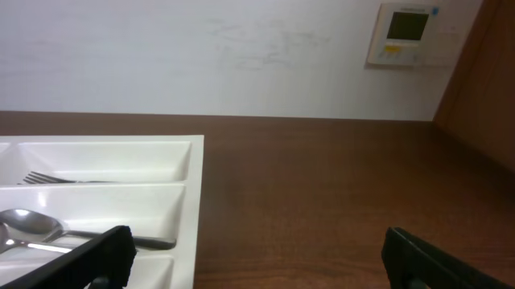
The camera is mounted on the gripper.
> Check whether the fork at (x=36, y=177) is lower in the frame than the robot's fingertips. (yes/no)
no
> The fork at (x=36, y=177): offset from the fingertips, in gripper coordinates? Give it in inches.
left 12.2 inches, down 4.9 inches, forward 9.3 inches
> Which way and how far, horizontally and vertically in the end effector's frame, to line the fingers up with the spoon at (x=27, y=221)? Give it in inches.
left 10.0 inches, down 5.0 inches
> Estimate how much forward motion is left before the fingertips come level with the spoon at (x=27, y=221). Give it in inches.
6.0 inches
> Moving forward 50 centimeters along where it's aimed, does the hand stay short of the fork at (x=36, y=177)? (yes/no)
no
